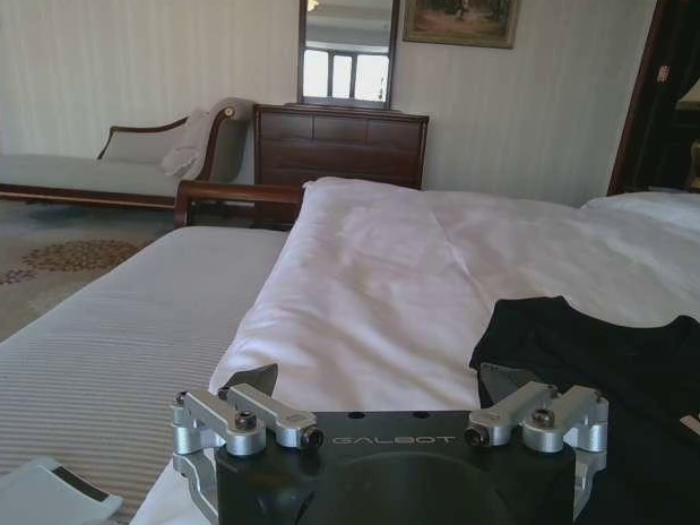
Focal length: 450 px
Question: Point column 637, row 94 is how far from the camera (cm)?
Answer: 313.3 cm

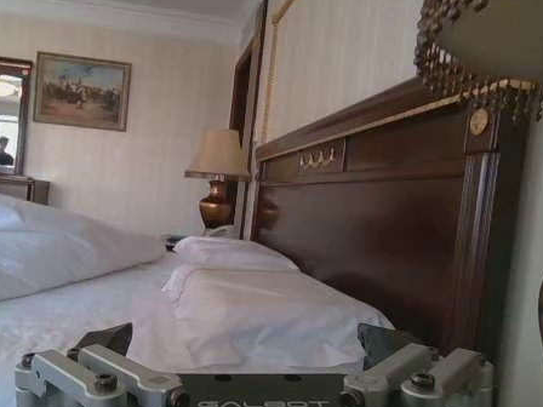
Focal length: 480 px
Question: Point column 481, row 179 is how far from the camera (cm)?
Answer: 81.6 cm

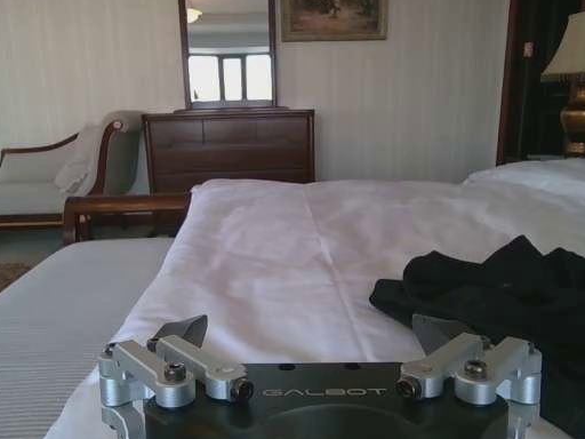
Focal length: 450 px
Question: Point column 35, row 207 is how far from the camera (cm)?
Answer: 274.8 cm

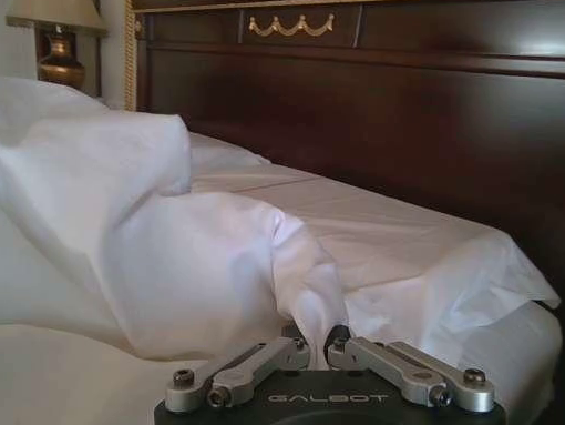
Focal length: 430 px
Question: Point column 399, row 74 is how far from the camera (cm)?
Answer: 101.1 cm

